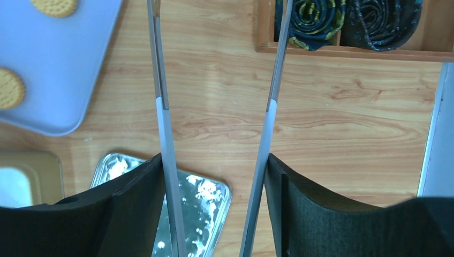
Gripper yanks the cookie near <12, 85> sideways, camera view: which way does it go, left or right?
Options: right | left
right
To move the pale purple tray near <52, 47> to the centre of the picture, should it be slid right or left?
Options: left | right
right
